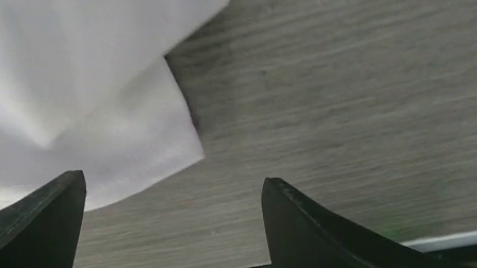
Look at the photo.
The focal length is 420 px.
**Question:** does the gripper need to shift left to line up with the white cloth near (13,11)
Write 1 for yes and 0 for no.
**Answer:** 1

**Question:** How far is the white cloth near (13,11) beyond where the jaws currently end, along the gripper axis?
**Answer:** About 53 mm

